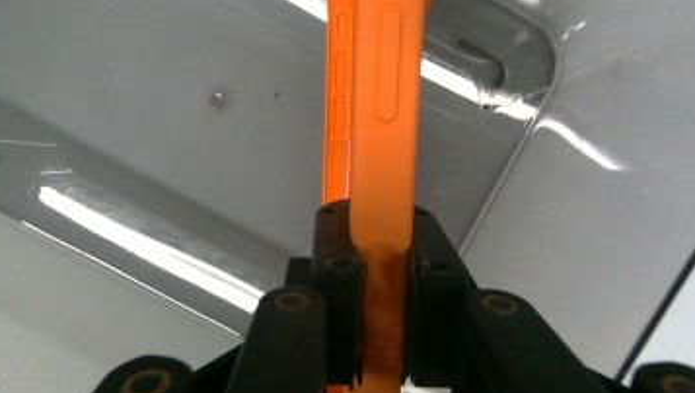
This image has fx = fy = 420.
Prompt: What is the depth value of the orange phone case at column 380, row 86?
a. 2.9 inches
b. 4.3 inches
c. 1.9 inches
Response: a.

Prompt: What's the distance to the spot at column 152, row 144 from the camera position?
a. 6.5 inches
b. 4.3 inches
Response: a.

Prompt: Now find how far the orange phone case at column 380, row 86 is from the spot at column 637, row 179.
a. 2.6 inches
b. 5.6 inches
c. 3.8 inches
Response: b.

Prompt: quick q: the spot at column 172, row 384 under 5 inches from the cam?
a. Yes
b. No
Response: a.

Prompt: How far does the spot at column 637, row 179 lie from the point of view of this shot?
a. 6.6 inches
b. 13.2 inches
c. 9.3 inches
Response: a.

